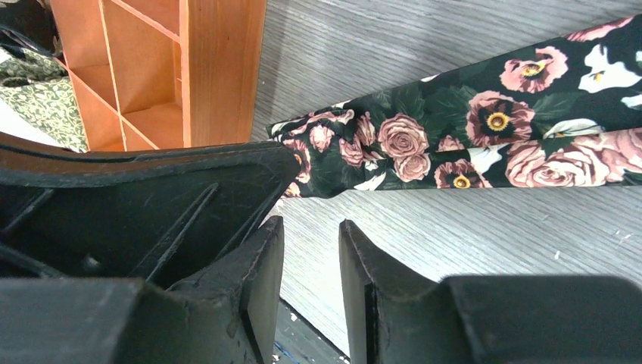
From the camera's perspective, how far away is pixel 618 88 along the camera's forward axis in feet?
0.310

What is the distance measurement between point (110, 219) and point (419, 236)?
140 mm

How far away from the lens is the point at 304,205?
0.728 ft

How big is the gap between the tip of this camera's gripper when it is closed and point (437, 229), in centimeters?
6.6

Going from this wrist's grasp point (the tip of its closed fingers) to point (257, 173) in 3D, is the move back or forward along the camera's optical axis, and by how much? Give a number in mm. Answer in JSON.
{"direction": "back", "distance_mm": 20}

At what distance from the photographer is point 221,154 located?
12.5cm

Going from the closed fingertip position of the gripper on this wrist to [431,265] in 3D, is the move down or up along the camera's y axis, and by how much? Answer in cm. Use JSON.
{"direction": "down", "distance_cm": 2.4}

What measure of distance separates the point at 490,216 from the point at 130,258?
0.145m

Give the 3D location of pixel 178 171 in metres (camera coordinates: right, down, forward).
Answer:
(-0.048, -0.005, 0.112)

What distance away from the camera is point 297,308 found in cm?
28.1

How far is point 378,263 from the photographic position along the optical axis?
0.090m

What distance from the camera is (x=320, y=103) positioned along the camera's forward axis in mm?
180

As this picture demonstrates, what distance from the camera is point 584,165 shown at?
0.110 m

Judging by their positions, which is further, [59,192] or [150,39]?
[150,39]

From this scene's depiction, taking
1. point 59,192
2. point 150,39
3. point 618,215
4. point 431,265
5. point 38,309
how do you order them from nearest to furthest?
1. point 38,309
2. point 59,192
3. point 618,215
4. point 431,265
5. point 150,39

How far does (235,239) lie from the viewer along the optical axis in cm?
12.9

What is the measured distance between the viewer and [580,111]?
10.1cm

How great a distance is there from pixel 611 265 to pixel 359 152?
0.352 feet

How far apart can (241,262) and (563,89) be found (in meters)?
0.112

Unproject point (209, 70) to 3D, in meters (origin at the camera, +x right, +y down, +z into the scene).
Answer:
(-0.057, -0.061, 0.171)

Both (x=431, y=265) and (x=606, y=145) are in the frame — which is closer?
(x=606, y=145)

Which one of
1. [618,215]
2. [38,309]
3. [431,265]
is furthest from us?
[431,265]

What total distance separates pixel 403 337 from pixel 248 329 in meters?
0.034

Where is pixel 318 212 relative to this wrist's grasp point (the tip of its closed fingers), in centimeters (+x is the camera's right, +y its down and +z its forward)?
(0.4, -0.1, 6.6)

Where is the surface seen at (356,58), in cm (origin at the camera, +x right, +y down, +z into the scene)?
(1.9, -6.1, 15.6)

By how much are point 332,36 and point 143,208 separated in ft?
0.379
